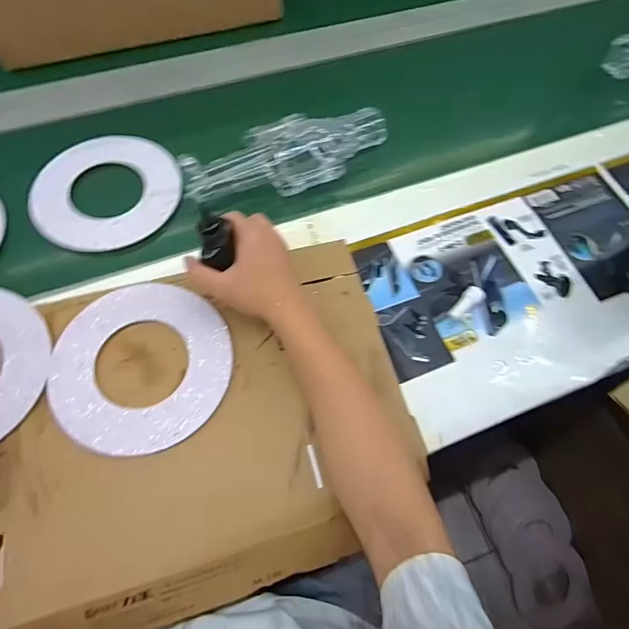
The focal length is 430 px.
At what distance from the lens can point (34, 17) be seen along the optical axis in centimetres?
66.9

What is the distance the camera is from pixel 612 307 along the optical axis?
21.79 inches

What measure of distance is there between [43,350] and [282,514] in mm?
322

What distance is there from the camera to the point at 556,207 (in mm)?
619

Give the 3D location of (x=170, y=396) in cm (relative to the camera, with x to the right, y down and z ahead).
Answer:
(-15.7, 8.9, 46.5)

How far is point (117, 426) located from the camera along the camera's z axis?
17.70 inches

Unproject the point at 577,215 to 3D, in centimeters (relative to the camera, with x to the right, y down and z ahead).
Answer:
(38.2, -14.4, 62.0)

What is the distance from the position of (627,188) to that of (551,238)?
0.605 ft

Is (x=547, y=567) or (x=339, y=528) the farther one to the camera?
(x=547, y=567)

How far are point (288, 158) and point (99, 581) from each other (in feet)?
1.72

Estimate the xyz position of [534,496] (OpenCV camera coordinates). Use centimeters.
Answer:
(55.1, 45.6, 107.1)

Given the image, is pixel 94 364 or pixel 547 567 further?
pixel 547 567

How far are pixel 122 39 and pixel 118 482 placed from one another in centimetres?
75.0

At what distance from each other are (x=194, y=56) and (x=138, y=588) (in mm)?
870

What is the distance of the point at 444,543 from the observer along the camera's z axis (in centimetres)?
37.1

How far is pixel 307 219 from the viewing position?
0.59 meters

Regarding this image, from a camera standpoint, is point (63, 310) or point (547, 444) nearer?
point (63, 310)

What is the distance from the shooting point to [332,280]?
540 millimetres

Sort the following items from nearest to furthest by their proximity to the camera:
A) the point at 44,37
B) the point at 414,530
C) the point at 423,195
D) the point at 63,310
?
the point at 414,530, the point at 63,310, the point at 423,195, the point at 44,37

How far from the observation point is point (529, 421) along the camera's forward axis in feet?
3.52

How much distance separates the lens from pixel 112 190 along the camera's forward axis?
59.0 cm

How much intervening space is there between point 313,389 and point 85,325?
27.7 cm

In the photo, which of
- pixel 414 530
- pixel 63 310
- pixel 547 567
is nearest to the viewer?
pixel 414 530
